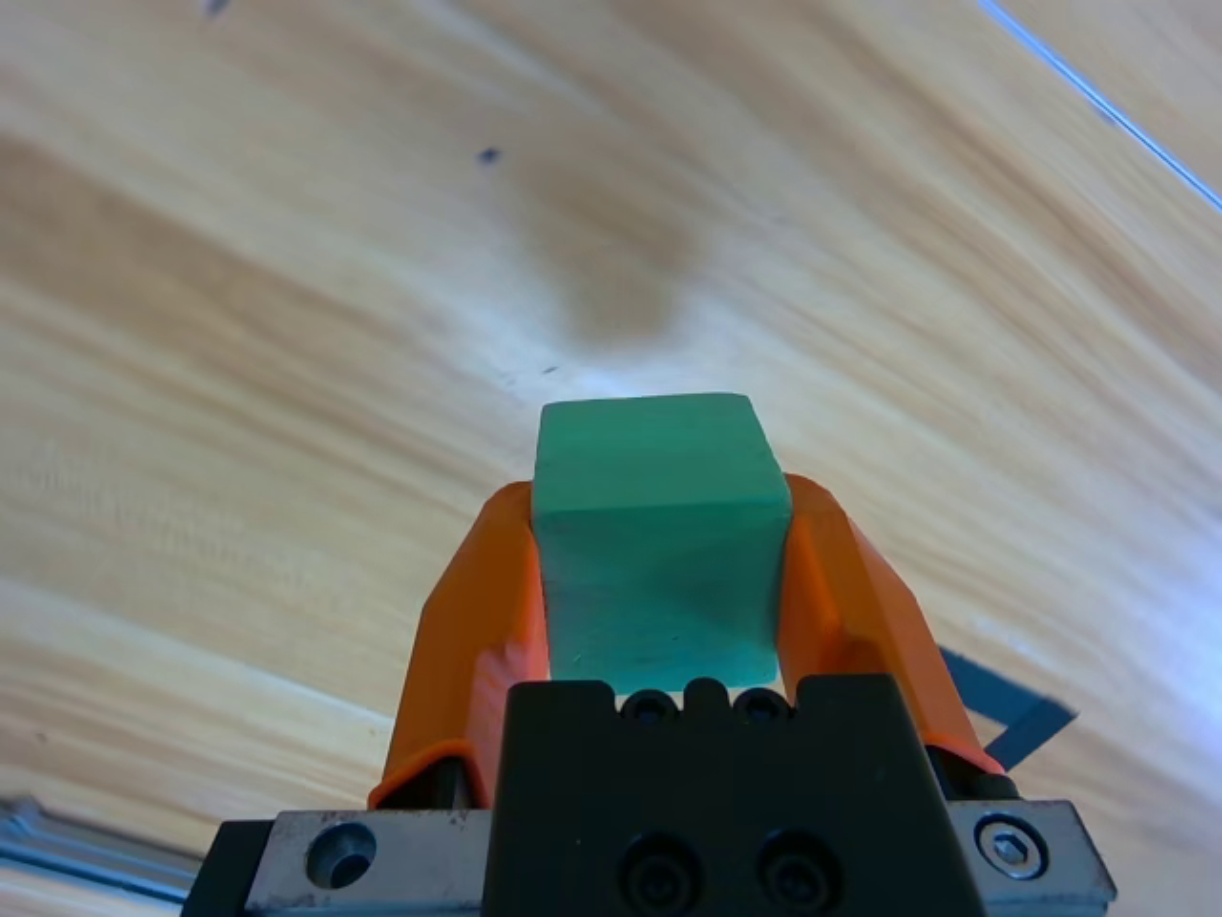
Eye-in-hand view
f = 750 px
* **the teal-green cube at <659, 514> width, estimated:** 1.6 in
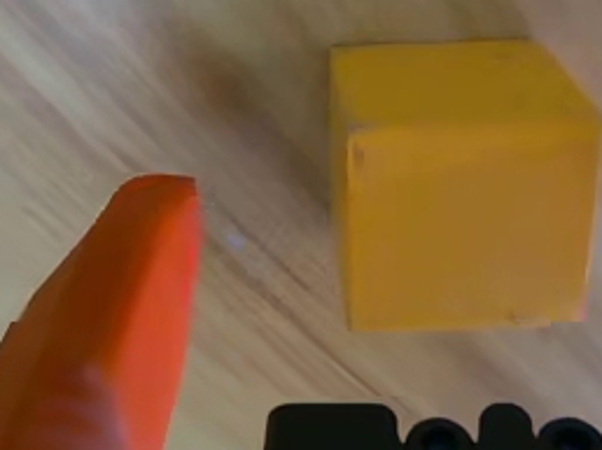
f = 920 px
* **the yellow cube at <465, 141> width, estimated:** 1.6 in
